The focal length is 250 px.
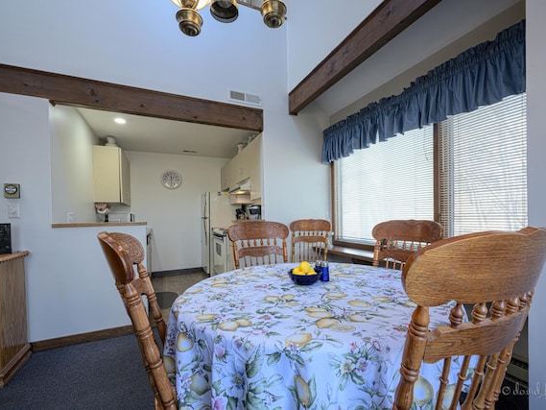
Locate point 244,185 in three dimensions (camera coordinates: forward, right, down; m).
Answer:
(3.78, -0.41, -0.29)

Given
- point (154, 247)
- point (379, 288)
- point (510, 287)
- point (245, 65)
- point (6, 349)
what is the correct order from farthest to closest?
point (154, 247) > point (245, 65) > point (6, 349) > point (379, 288) > point (510, 287)

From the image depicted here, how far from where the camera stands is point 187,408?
2.49 ft

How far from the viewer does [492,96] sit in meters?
1.51

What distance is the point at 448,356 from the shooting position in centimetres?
46

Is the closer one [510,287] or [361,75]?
[510,287]

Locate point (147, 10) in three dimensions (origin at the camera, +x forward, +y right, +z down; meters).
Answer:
(2.56, -1.23, -1.92)

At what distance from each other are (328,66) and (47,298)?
319 centimetres

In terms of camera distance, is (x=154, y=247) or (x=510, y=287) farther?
(x=154, y=247)

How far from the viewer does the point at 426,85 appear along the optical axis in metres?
1.92

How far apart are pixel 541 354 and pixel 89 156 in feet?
14.5

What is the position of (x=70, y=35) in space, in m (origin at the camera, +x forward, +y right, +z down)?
(2.31, -1.77, -1.49)

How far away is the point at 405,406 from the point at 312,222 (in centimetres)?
191

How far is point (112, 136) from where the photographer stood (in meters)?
3.98

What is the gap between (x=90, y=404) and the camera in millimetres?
1549

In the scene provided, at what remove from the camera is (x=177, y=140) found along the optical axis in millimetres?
4161

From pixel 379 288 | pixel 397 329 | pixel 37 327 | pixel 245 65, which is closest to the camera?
pixel 397 329

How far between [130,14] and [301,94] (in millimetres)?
1821

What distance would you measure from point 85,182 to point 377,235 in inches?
131

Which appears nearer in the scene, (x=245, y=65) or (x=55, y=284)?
(x=55, y=284)

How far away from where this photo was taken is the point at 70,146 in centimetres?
268

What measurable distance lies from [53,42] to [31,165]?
108 centimetres

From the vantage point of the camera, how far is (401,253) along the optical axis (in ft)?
5.08
